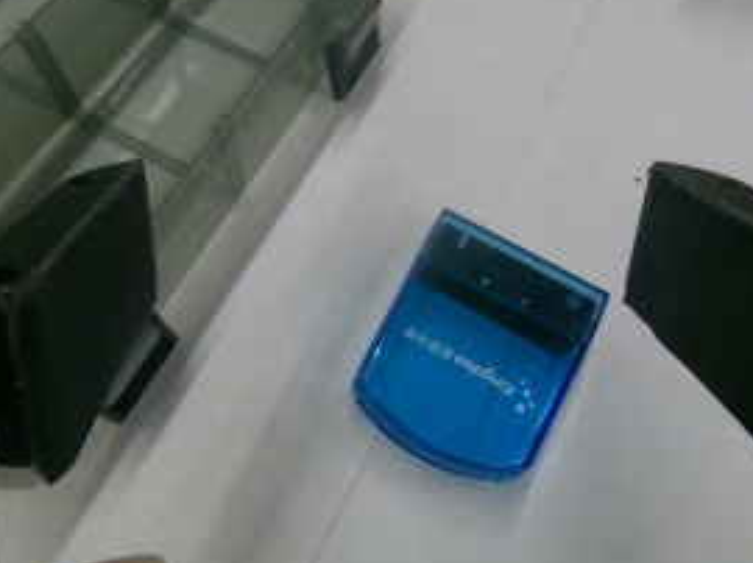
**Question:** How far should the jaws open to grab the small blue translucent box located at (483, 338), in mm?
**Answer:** Looks like 48 mm.

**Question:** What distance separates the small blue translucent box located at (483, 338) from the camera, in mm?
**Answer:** 154 mm, roughly.

